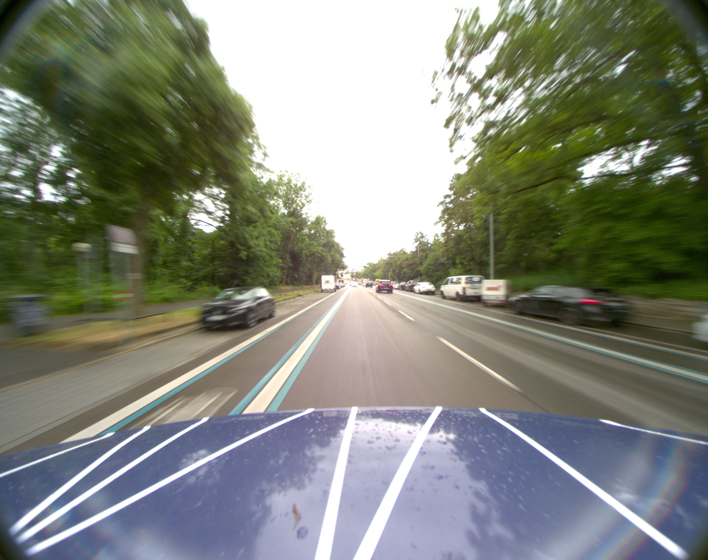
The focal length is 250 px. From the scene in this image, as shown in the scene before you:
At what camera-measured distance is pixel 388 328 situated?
337 inches

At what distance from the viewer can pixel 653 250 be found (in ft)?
33.5

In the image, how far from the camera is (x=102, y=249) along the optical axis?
20.5 metres

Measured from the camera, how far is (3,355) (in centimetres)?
559

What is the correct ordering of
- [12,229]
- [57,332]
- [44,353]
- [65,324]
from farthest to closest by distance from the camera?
[12,229] → [65,324] → [57,332] → [44,353]

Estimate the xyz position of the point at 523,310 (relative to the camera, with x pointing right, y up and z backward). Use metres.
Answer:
(7.56, -1.23, -11.21)

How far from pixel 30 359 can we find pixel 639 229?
20326 mm

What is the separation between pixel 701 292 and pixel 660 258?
1.74 metres

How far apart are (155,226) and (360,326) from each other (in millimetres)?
32908

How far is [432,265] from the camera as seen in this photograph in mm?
36328

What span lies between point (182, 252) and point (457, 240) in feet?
79.4

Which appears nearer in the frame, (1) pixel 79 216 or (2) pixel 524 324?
(2) pixel 524 324

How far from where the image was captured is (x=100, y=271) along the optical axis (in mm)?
20886

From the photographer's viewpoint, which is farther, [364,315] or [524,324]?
[364,315]

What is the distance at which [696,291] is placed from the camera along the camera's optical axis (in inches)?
360

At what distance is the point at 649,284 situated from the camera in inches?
454

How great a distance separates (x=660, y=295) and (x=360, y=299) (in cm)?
1637

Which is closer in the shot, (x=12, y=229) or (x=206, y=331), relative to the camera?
(x=206, y=331)

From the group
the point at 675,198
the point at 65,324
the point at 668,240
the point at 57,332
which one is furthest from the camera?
the point at 675,198

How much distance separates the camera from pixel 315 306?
16980 mm

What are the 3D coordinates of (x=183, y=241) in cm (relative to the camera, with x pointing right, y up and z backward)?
(-1308, 316, -1896)

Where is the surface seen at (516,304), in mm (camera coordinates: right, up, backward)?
(7587, -1028, -11696)

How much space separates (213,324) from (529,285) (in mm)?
19113
